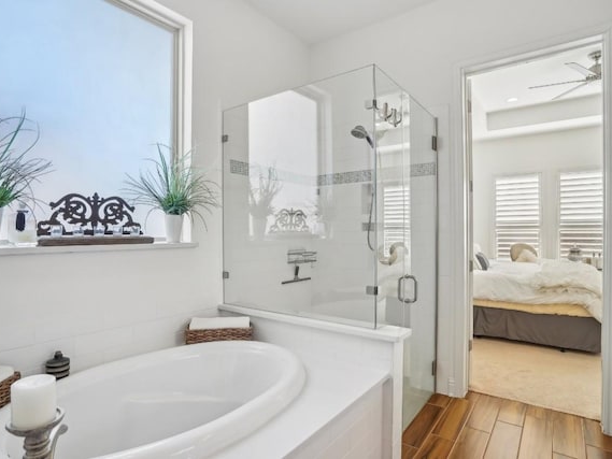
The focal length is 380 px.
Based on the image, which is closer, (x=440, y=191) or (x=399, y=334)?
(x=399, y=334)

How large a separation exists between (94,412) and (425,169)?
2413 millimetres

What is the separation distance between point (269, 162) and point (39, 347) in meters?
1.65

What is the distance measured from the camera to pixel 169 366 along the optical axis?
189 centimetres

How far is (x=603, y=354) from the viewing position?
234 centimetres

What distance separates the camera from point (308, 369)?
6.12 ft

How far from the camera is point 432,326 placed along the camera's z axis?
2810mm

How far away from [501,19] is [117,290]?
296cm

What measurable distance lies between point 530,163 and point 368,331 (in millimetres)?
6263

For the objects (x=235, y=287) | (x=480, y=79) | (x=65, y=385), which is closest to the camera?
(x=65, y=385)

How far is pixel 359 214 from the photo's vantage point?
232 centimetres

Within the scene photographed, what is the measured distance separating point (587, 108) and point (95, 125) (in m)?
6.51

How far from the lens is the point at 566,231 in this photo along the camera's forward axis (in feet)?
21.0

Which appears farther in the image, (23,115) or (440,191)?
(440,191)

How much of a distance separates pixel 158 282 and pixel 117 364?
51cm

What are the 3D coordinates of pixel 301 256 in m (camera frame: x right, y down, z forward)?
(-0.03, 0.19, 2.65)

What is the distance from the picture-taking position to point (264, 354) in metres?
1.96

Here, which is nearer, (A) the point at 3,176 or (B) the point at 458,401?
(A) the point at 3,176

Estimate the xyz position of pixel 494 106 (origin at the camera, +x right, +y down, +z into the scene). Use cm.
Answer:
(293, -191, 604)

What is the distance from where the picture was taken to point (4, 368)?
1432 millimetres

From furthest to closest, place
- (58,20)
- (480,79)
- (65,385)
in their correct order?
1. (480,79)
2. (58,20)
3. (65,385)

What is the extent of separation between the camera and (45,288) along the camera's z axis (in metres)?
1.66

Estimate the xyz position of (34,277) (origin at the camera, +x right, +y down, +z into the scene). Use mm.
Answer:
(-1185, 211, 1625)
